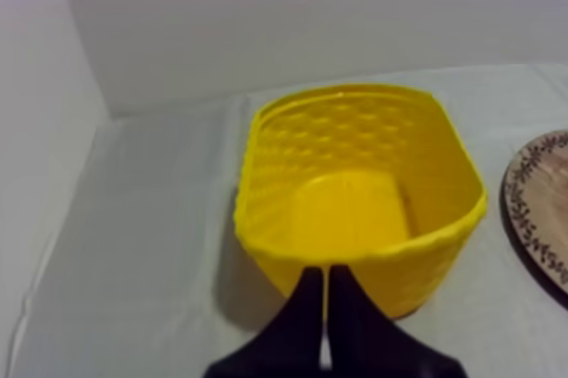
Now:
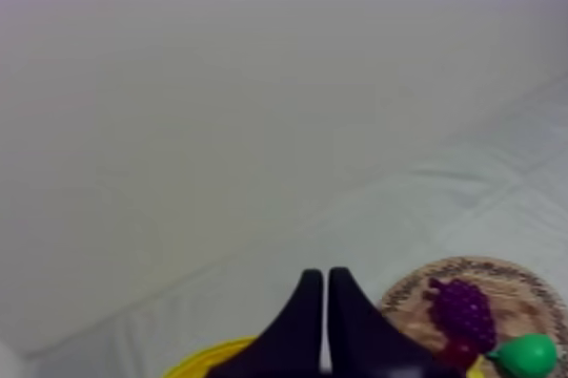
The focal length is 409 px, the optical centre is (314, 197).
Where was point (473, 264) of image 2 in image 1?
out of view
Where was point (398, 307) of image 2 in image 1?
[553, 150]
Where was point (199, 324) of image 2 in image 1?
hidden
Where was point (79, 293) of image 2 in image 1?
[207, 53]
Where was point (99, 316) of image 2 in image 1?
[216, 90]
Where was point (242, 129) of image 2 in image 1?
out of view
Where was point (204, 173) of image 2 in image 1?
out of view
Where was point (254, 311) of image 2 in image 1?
hidden
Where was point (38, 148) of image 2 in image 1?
out of view
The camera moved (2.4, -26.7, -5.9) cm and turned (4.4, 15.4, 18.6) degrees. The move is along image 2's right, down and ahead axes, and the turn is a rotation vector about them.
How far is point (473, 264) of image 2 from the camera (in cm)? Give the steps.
Same point in image 1: out of view, so can't triangulate
Depth by eye ≈ 62.1 cm
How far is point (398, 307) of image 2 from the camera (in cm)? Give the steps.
Same point in image 1: (553, 150)
Lens distortion: too large to triangulate
Depth by eye ≈ 59.6 cm
